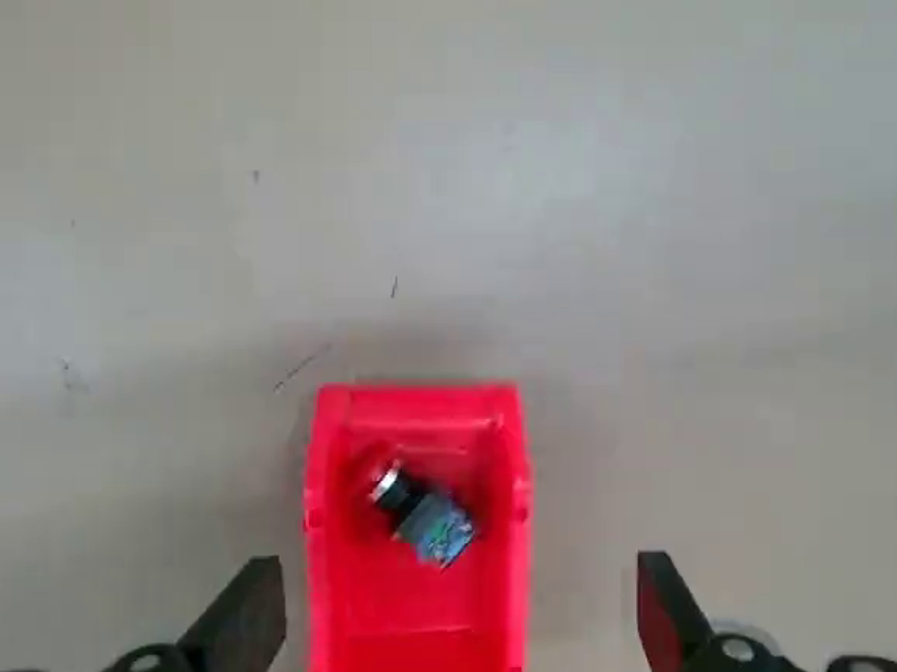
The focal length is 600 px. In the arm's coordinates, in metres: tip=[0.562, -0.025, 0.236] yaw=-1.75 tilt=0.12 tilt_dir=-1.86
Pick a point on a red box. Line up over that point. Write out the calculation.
Red box: at (412, 638)
Where the gripper would land: (445, 398)
Gap right in the image: about -0.024 m
Gap up in the image: about -0.152 m
Image right, in the arm's axes = (cos(yaw), sin(yaw)) = (cos(-1.75), sin(-1.75)) = (-0.178, -0.984)
Image up, in the arm's axes = (-sin(yaw), cos(yaw)) = (0.984, -0.178)
Move = gap right * image right + gap up * image up = -0.024 * (-0.178, -0.984) + (-0.152) * (0.984, -0.178) = (-0.145, 0.051) m
New position = tip + move = (0.562, -0.025) + (-0.145, 0.051) = (0.417, 0.026) m
Length of the move = sqrt((-0.145)^2 + 0.051^2) = 0.154 m
Lined up already (within 0.02 m)? 0.154 >= 0.02, so no
